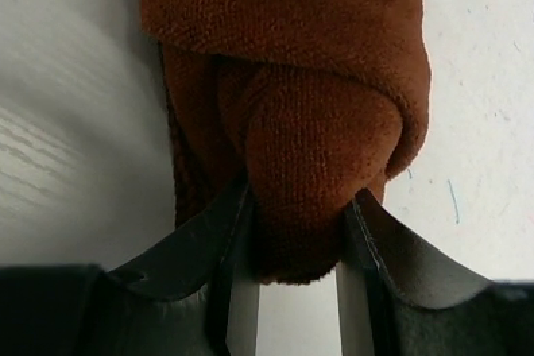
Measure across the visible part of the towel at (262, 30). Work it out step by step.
True size ~ 6.6 cm
Edge pixels: (156, 38), (421, 19)
Apparent size = sqrt((421 - 156)**2 + (38 - 19)**2) = 266 px
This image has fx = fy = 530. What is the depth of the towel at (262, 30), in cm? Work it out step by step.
Depth = focal length * true size / apparent size = 530 * 6.6 / 266 = 13.2 cm
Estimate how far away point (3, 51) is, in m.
0.126
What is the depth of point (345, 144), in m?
0.116
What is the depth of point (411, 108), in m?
0.128
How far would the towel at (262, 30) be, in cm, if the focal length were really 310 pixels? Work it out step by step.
Depth = focal length * true size / apparent size = 310 * 6.6 / 266 = 7.7 cm
